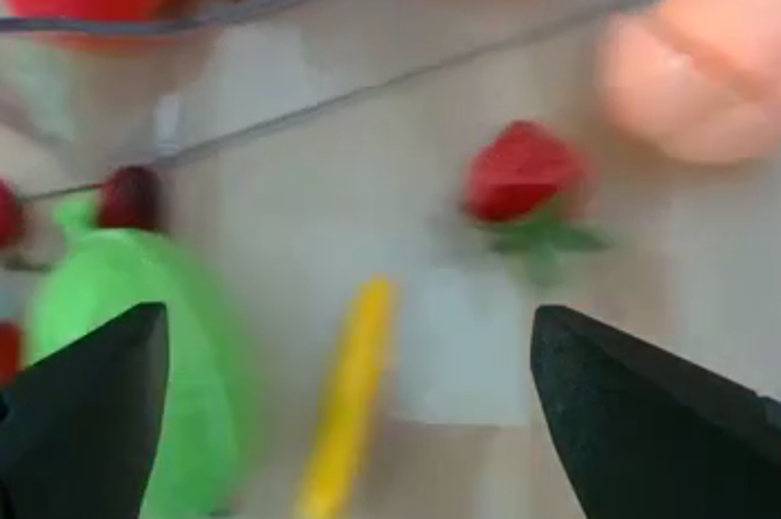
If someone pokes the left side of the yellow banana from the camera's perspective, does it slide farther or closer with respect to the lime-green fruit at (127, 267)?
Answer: farther
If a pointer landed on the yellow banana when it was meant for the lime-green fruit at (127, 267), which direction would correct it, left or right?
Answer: left
